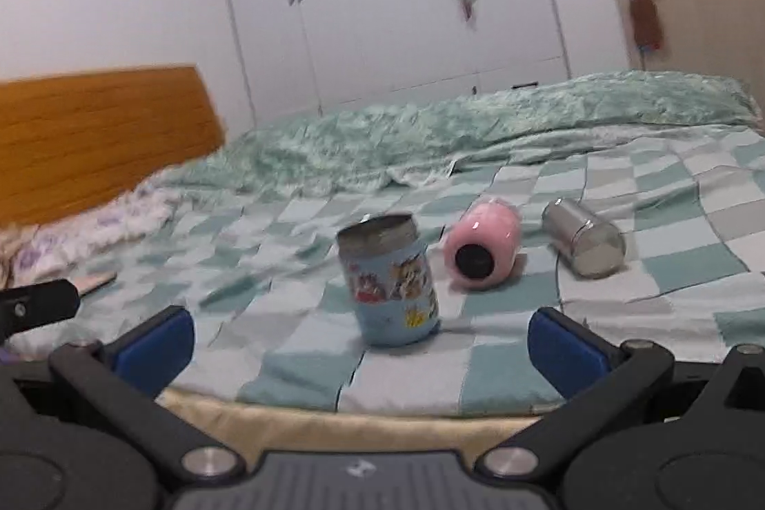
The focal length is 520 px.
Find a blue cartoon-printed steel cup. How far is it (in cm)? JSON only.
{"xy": [382, 253], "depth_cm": 45.0}
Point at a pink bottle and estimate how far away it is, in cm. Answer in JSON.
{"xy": [482, 244], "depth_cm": 54.3}
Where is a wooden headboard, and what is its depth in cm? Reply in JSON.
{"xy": [37, 150], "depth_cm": 150.4}
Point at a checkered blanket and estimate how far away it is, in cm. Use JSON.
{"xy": [742, 238], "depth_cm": 44.9}
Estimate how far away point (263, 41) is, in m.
2.754
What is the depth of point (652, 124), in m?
1.060
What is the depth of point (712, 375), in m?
0.071
